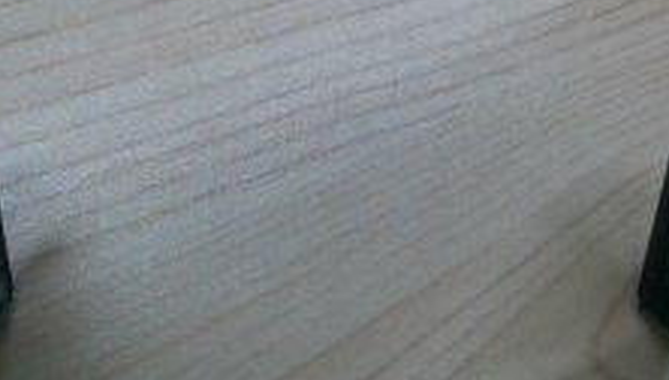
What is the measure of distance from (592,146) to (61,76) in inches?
3.48

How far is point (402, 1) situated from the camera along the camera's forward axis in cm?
11.8

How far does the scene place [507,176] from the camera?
106mm

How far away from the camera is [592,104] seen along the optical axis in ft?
0.371

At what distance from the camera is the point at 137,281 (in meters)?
0.094

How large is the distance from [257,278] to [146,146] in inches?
1.11

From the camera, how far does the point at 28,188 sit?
9.8 cm

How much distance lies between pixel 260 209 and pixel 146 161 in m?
0.020

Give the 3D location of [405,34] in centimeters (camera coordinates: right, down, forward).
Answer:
(1.2, -2.7, 11.5)

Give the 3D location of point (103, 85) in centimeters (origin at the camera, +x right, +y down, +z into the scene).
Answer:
(-3.9, -1.7, 10.6)

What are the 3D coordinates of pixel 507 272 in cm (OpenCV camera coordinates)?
(2.5, 1.2, 10.0)

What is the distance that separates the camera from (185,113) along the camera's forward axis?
0.346 feet

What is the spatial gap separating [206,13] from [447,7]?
4.3 centimetres

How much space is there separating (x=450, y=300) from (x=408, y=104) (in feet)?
0.108

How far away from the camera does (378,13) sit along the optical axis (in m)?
0.116

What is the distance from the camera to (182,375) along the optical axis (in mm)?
90

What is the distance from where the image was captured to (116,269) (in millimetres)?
95

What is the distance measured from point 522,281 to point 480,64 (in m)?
0.038
